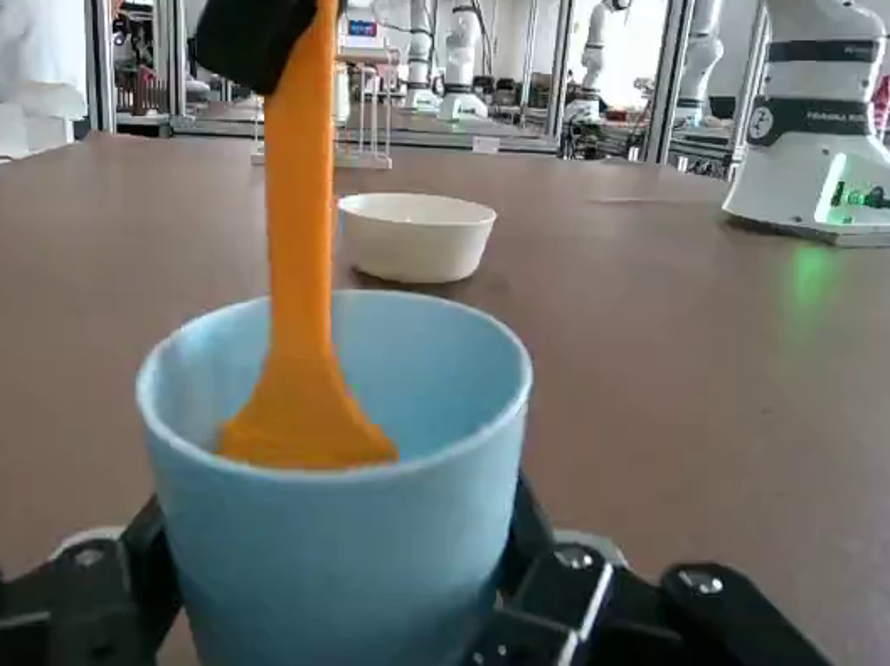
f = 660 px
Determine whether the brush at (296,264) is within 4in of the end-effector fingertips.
Yes
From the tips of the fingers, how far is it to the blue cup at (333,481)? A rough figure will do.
0.07m
